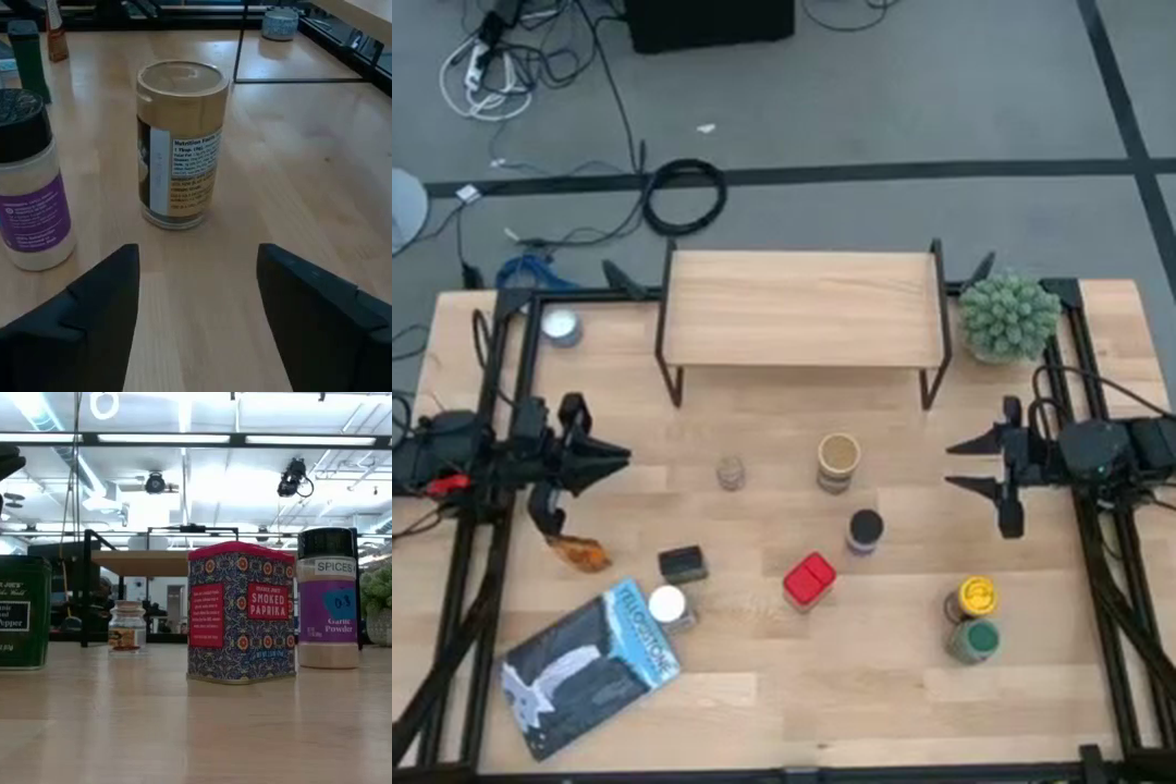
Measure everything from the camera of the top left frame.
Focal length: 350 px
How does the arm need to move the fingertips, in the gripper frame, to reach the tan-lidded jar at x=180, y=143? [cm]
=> Left: 0.2 centimetres, then up: 0.7 centimetres, then forward: 12.6 centimetres.
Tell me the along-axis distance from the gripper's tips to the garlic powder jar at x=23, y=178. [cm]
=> 8.1 centimetres.
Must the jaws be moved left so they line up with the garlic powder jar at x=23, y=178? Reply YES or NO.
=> YES.
